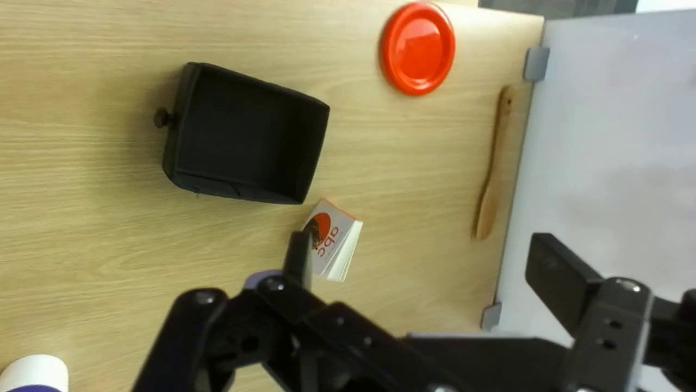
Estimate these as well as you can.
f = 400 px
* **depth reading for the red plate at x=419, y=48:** 0.598m
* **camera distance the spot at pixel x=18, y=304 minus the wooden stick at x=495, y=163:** -0.310m
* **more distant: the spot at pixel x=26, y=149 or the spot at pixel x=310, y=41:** the spot at pixel x=310, y=41
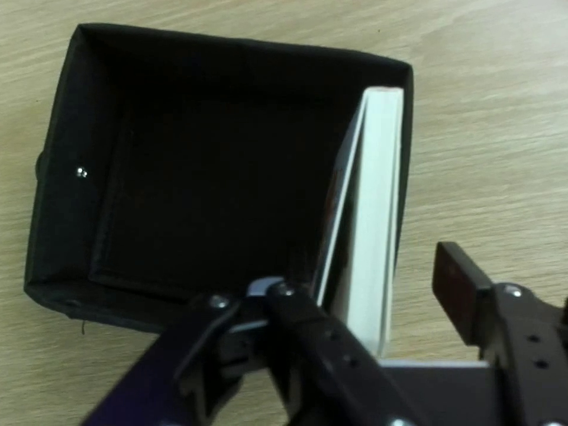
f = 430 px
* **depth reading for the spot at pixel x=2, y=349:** 0.272m
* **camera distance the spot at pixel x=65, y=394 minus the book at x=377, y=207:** 0.125m
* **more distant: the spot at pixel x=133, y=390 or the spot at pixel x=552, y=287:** the spot at pixel x=552, y=287
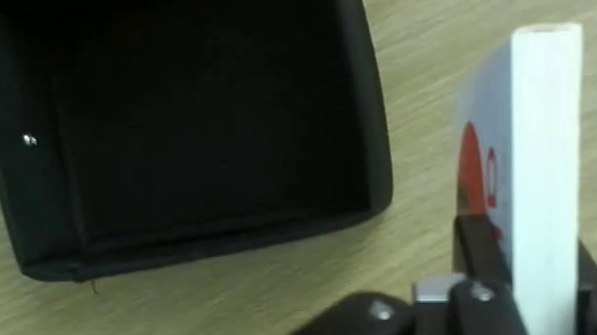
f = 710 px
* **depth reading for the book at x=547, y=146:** 0.131m
